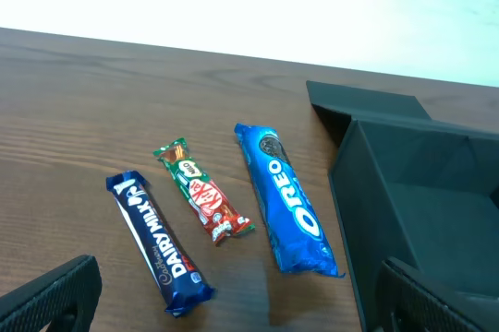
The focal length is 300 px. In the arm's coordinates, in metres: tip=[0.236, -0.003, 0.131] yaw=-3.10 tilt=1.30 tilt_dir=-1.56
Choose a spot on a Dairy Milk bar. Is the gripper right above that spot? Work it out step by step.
Dairy Milk bar: at (159, 242)
Where the gripper would land: below the picture
Error right in the picture ~ -0.044 m
Error up in the picture ~ 0.085 m
Picture right, in the arm's axes = (cos(yaw), sin(yaw)) = (cos(-3.10), sin(-3.10)) = (-0.999, -0.042)
Picture up, in the arm's axes = (-sin(yaw), cos(yaw)) = (0.042, -0.999)
Move = error right * picture right + error up * picture up = -0.044 * (-0.999, -0.042) + 0.085 * (0.042, -0.999) = (0.048, -0.083) m
New position = tip + move = (0.236, -0.003) + (0.048, -0.083) = (0.284, -0.086) m
Distance to move = sqrt(0.048**2 + (-0.083)**2) = 0.096 m
Lined up (within 0.02 m)? 0.096 >= 0.02, so no
